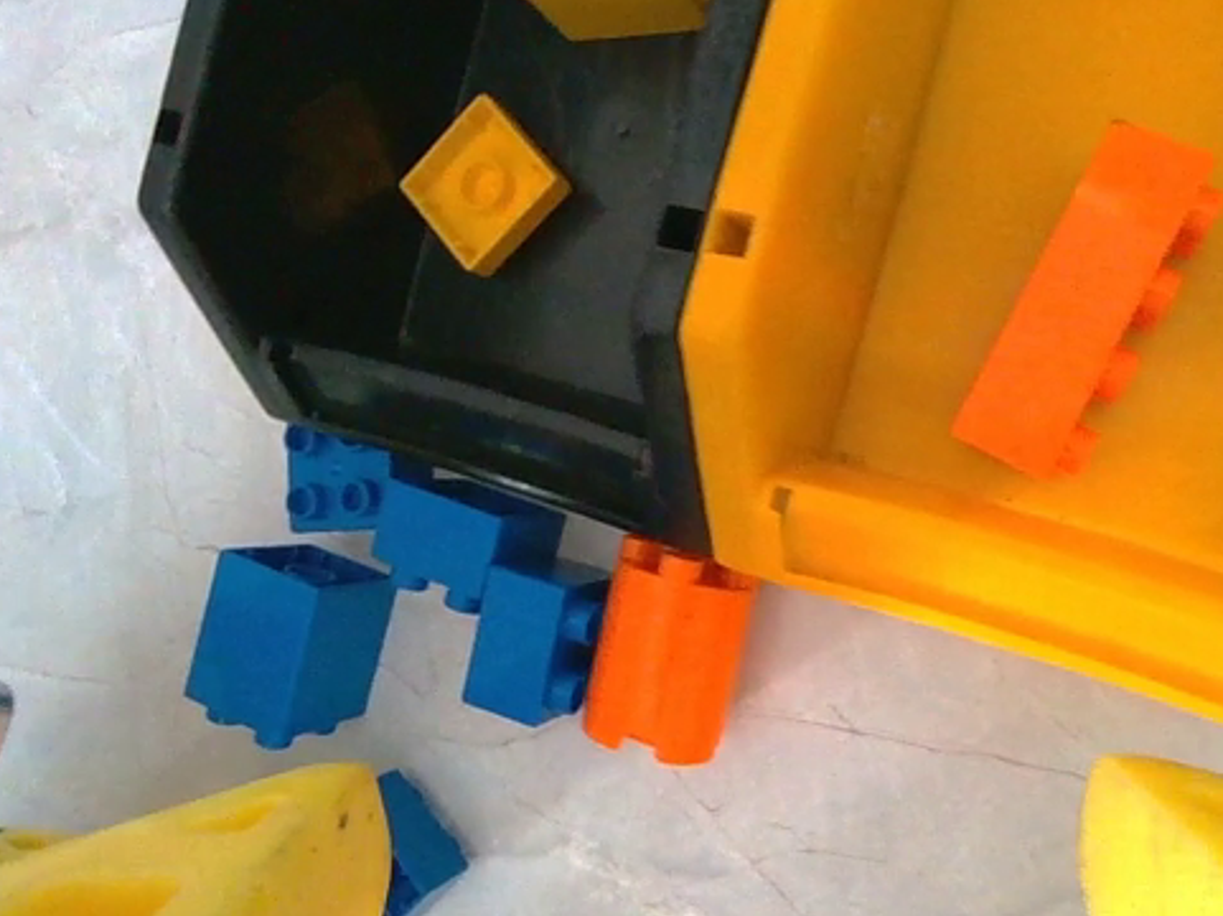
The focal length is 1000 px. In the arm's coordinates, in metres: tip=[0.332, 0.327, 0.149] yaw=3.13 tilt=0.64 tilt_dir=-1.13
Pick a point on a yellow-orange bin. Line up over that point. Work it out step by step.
Yellow-orange bin: pixel (929, 128)
Spot straight below the gripper: (912, 656)
Error right in the picture ≈ 0.009 m
Error up in the picture ≈ 0.115 m
Picture right, in the arm's axes = (cos(yaw), sin(yaw)) = (cos(3.13), sin(3.13)) = (-1.000, 0.012)
Picture up, in the arm's axes = (-sin(yaw), cos(yaw)) = (-0.012, -1.000)
Move = error right × picture right + error up × picture up = 0.009 × (-1.000, 0.012) + 0.115 × (-0.012, -1.000) = (-0.010, -0.115) m
Target = tip + move = (0.332, 0.327) + (-0.010, -0.115) = (0.322, 0.212) m
Length of the move = √((-0.010)² + (-0.115)²) = 0.115 m
Lined up before the move (within 0.02 m)? 0.115 ≥ 0.02, so no
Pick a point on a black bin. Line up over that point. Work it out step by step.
Black bin: pixel (321, 105)
Spot straight below the gripper: (912, 656)
Error right in the picture ≈ -0.118 m
Error up in the picture ≈ 0.122 m
Picture right, in the arm's axes = (cos(yaw), sin(yaw)) = (cos(3.13), sin(3.13)) = (-1.000, 0.012)
Picture up, in the arm's axes = (-sin(yaw), cos(yaw)) = (-0.012, -1.000)
Move = error right × picture right + error up × picture up = -0.118 × (-1.000, 0.012) + 0.122 × (-0.012, -1.000) = (0.117, -0.123) m
Target = tip + move = (0.332, 0.327) + (0.117, -0.123) = (0.449, 0.204) m
Length of the move = √(0.117² + (-0.123)²) = 0.170 m
Lined up before the move (within 0.02 m)? 0.170 ≥ 0.02, so no
